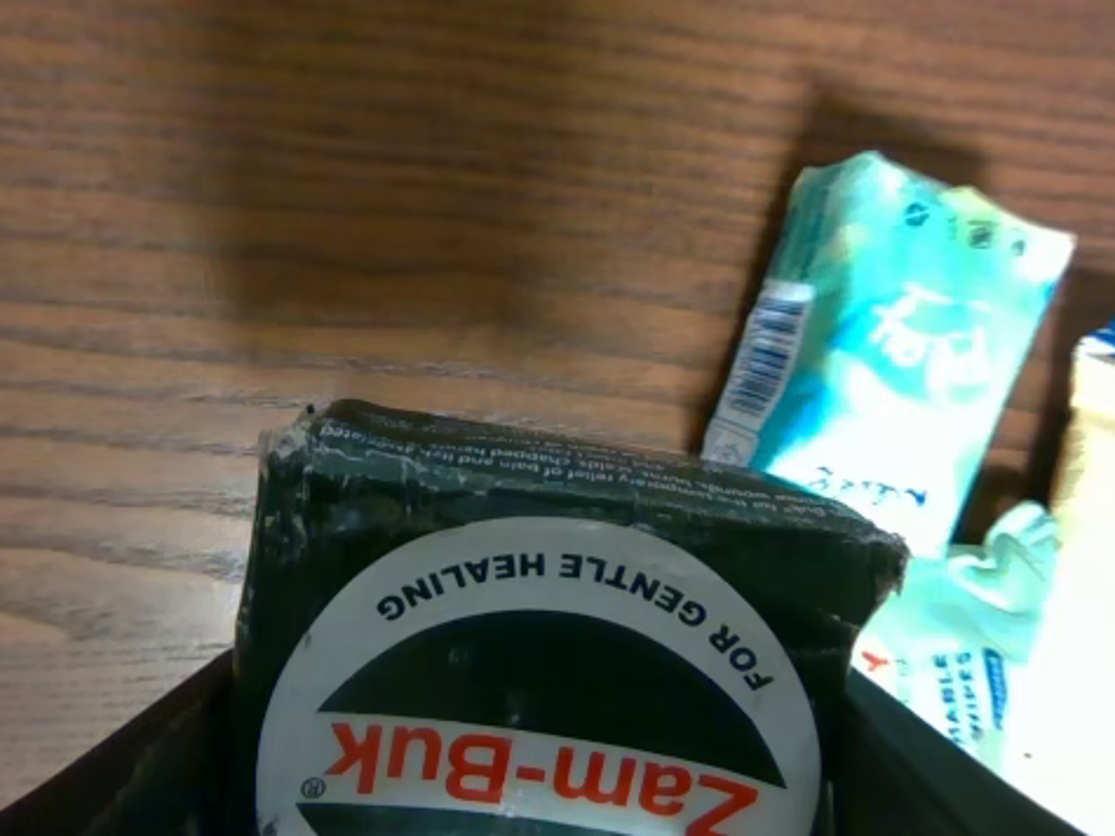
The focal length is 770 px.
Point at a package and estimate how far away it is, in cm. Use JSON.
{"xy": [552, 618], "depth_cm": 6.8}
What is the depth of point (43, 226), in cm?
14.4
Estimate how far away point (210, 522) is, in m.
0.163
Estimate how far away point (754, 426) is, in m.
0.159
